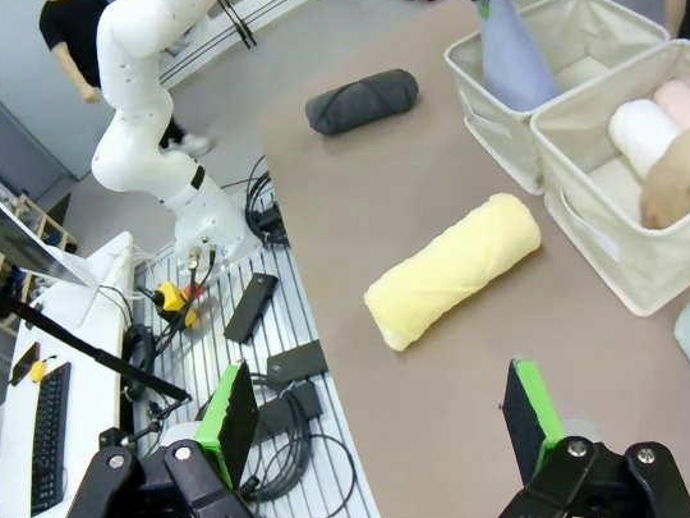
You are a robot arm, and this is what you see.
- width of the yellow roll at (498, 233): 3 inches
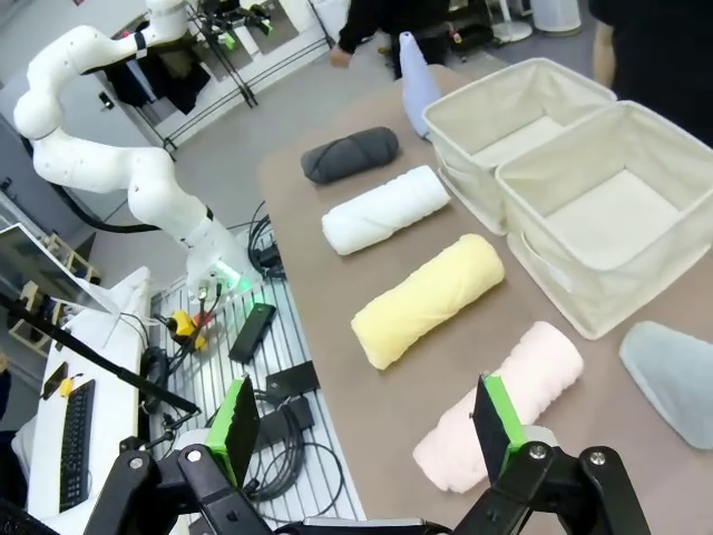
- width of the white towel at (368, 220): 3 inches
